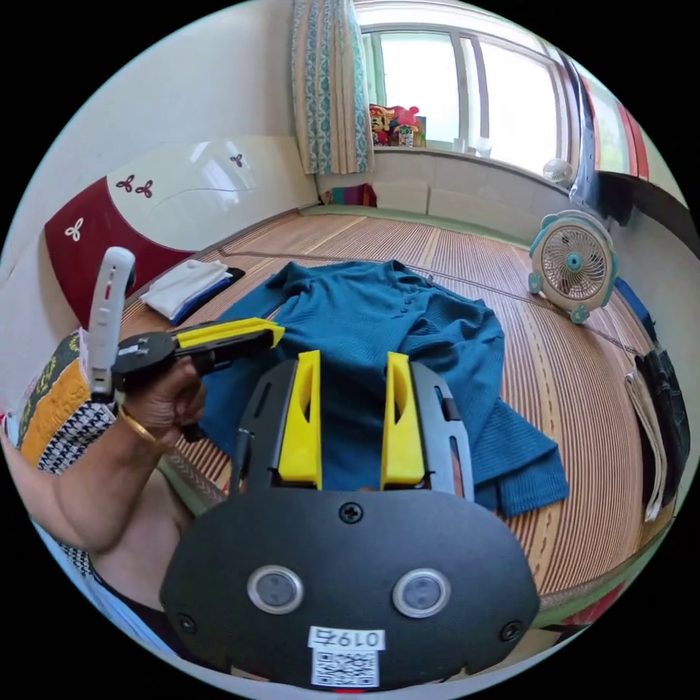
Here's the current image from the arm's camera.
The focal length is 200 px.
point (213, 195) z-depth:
29 in
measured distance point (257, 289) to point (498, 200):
61 in
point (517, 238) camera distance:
38 in
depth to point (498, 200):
36 in
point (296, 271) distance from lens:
18 in
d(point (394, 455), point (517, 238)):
64 in
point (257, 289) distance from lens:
21 in
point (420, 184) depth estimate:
43 in
